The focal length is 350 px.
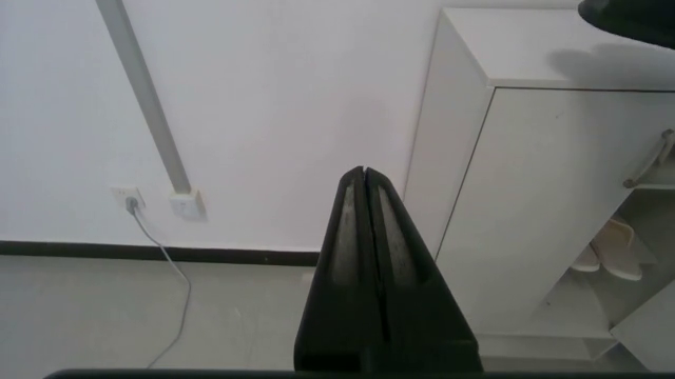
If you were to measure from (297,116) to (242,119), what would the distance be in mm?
133

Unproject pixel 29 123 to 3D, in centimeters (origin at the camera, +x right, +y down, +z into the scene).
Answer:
(-74.8, -17.4, 83.4)

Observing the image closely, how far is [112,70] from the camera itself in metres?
0.73

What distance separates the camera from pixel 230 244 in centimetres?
113.3

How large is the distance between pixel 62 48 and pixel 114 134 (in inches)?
8.19

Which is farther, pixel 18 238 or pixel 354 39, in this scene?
pixel 18 238

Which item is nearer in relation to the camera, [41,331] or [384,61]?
[384,61]

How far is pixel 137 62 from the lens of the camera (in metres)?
0.70

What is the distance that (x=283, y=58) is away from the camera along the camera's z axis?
2.315 feet

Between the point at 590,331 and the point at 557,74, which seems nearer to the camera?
the point at 557,74

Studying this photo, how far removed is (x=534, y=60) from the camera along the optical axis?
1.426ft

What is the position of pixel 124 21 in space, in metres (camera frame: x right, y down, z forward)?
(-0.406, -0.336, 0.660)

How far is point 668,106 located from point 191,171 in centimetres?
94.2

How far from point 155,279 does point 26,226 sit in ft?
1.45

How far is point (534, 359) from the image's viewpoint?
39.16 inches

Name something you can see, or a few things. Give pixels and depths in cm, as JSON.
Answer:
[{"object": "door handle", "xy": [653, 158], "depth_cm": 46.9}, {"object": "cabinet", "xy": [527, 42], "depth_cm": 48.0}, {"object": "white slippers", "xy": [611, 247], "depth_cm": 77.5}]

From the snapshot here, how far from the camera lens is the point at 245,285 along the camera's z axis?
1136 millimetres

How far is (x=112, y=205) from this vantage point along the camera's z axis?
102.5 centimetres
